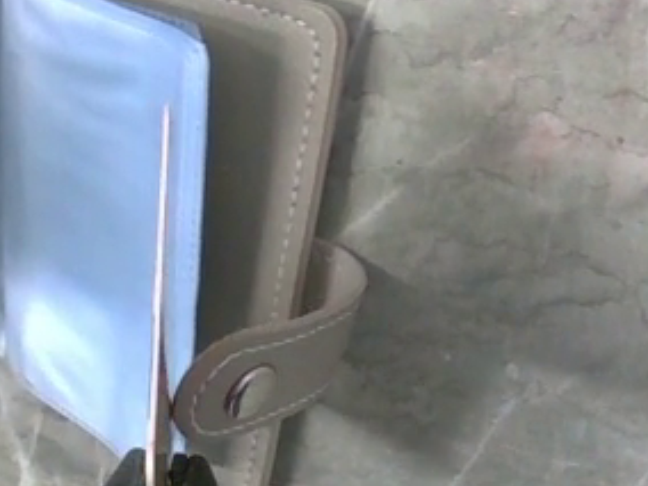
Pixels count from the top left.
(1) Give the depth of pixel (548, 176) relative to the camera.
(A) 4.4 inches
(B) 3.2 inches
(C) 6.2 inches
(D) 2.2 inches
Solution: (C)
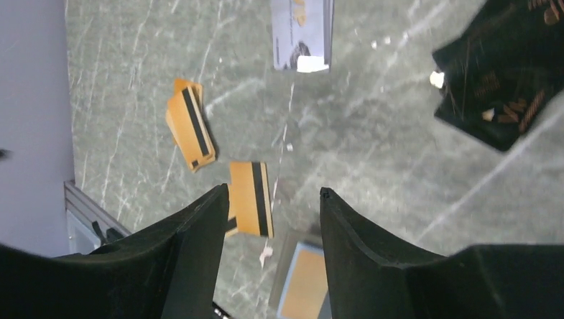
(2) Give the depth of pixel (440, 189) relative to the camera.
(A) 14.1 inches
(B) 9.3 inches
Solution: (B)
